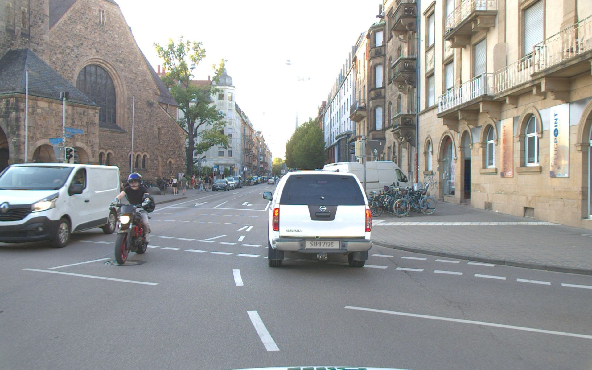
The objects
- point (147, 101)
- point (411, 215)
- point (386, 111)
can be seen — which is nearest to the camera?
point (411, 215)

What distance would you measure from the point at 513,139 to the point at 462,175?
6.01m

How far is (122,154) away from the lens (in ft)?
171

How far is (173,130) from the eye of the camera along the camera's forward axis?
61558mm

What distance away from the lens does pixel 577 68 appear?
1457cm

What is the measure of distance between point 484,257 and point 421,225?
20.2 ft

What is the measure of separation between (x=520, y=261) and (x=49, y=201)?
34.3 ft

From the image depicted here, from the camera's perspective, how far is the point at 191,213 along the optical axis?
23.8 m

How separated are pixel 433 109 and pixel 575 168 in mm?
15138

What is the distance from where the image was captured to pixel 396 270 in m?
8.97

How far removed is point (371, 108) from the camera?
46.1m

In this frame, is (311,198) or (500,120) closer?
(311,198)

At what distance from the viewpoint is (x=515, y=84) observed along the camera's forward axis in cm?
1802

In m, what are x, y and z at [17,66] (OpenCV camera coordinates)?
(-20.64, -8.02, 36.29)

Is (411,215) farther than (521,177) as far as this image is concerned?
Yes

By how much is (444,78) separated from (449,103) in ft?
8.33

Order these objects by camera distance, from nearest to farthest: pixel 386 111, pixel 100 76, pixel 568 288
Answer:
pixel 568 288, pixel 386 111, pixel 100 76

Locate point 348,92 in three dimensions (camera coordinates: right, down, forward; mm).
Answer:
(6729, -11980, 69974)

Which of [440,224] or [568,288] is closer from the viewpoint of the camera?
[568,288]

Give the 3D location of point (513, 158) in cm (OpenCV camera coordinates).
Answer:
(825, -89, 1933)

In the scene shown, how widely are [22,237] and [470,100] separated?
17.4 metres

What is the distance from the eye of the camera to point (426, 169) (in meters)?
31.1

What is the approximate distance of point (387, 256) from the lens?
10.6m
